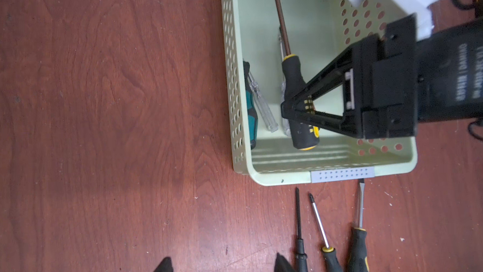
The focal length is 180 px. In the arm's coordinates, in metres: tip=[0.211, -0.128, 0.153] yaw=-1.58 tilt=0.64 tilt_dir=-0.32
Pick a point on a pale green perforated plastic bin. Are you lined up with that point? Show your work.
Pale green perforated plastic bin: at (279, 178)
Going straight down, the gripper lands at: (201, 213)
Error right in the image ≈ 0.064 m
Error up in the image ≈ 0.041 m
Image right, in the arm's axes = (cos(yaw), sin(yaw)) = (cos(-1.58), sin(-1.58)) = (-0.009, -1.000)
Image up, in the arm's axes = (-sin(yaw), cos(yaw)) = (1.000, -0.009)
Move = error right × image right + error up × image up = 0.064 × (-0.009, -1.000) + 0.041 × (1.000, -0.009) = (0.040, -0.064) m
Goal = tip + move = (0.211, -0.128) + (0.040, -0.064) = (0.251, -0.192) m
Distance to move = √(0.040² + (-0.064)²) = 0.075 m
Lined up (within 0.02 m)? 0.075 ≥ 0.02, so no
